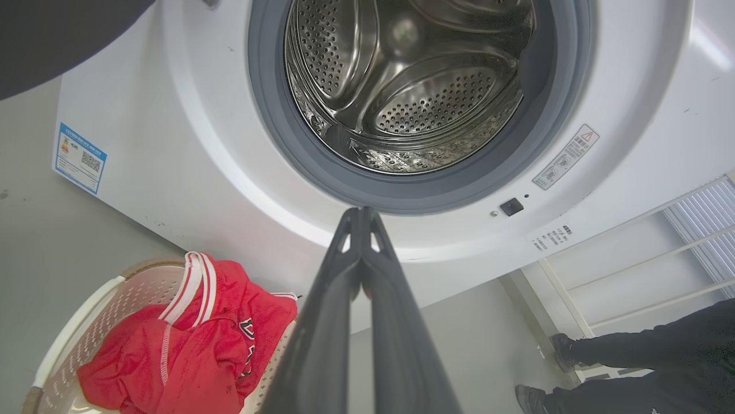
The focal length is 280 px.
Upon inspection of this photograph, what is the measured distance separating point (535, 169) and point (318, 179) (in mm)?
275

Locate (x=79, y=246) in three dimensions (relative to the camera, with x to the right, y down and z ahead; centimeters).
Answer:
(-44.6, 7.6, 42.0)

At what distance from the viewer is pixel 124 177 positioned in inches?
15.99

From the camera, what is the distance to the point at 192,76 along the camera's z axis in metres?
0.317

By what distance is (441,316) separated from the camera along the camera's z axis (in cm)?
100.1

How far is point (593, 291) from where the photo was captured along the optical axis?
5.340 ft

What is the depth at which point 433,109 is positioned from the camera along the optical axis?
0.733 metres

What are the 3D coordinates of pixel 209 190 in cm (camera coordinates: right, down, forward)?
(-22.1, -1.2, 39.7)

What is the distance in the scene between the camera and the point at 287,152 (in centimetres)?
36.7

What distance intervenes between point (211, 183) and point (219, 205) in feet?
0.132

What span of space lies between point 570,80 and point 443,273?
0.986 ft

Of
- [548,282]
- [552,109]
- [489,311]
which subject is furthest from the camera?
[548,282]

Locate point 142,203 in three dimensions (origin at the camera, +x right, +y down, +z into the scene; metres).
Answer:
(-0.353, 0.009, 0.436)

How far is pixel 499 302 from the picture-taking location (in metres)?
1.454

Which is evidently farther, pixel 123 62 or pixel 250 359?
pixel 250 359

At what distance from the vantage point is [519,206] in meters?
0.372

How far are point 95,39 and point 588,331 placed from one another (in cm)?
226.0

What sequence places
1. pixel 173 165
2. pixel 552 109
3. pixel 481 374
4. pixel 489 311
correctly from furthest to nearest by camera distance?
pixel 489 311
pixel 481 374
pixel 173 165
pixel 552 109

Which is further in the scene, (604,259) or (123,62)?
(604,259)

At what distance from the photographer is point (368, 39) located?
65.6 centimetres

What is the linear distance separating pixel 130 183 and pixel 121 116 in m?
0.118

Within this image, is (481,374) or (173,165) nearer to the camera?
(173,165)

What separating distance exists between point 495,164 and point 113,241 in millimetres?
600
